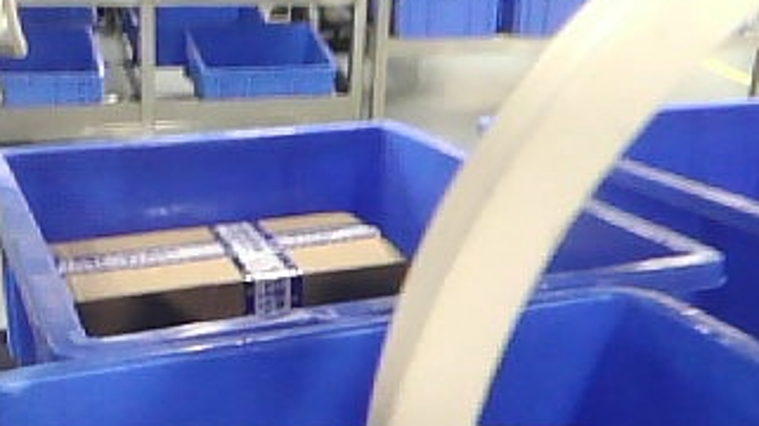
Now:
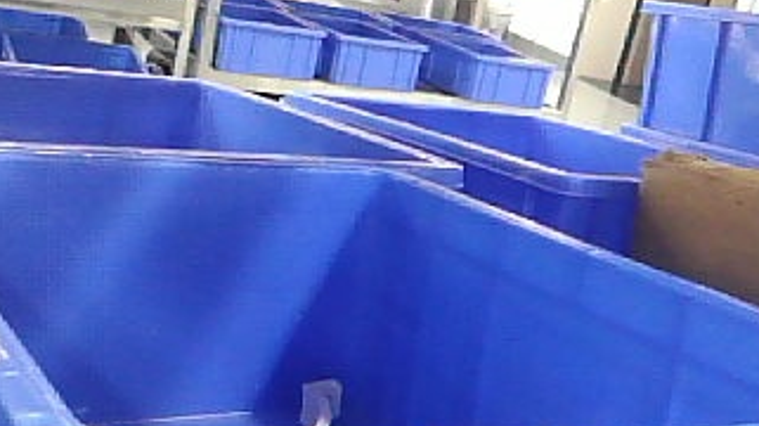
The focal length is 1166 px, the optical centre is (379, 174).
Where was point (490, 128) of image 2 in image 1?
[719, 129]
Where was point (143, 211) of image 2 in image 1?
[329, 396]
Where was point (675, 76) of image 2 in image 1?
out of view
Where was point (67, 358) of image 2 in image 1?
out of view
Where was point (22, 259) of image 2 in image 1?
out of view
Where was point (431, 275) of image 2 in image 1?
out of view
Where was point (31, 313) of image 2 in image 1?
out of view
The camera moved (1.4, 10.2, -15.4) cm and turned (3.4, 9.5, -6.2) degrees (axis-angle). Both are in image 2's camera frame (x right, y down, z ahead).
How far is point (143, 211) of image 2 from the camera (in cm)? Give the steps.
In image 1: (329, 396)
Lens distortion: small
Corrected for the turn = (329, 396) rotated by (-3.4, -9.5, 6.2) degrees = (102, 457)
Disparity in y = 457 − 211 = 246 px
Pixels from centre = 457 − 174 = 283 px
Depth = (focal length × move down − pixels from centre × move ahead) ÷ disparity = (1166 × 10.2 − 283 × (-15.4)) ÷ 246 = (11893.2 − (-4358.2)) ÷ 246 = 16251.4 ÷ 246 = 66.1 cm
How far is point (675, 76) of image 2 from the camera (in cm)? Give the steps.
In image 1: out of view, so can't triangulate
Depth ≈ 142.3 cm
